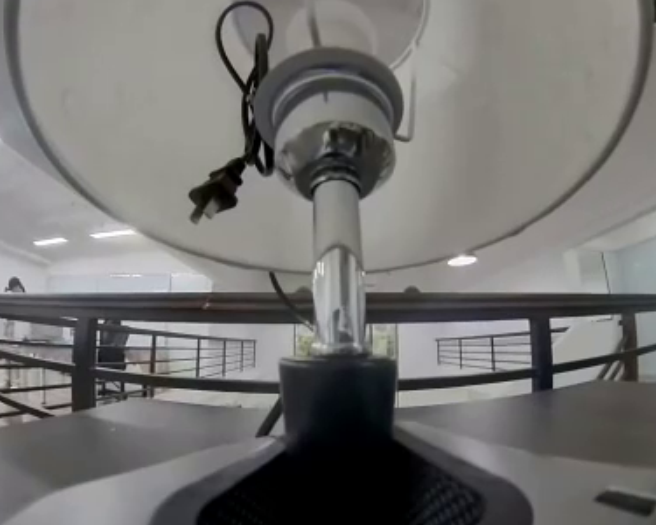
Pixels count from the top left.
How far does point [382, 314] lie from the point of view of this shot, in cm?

68.3 cm

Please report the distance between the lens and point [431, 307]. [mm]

673 mm

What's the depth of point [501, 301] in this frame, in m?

0.673 m

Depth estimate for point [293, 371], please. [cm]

8.8 cm

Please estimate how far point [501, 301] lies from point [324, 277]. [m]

0.761 m

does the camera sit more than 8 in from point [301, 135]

no

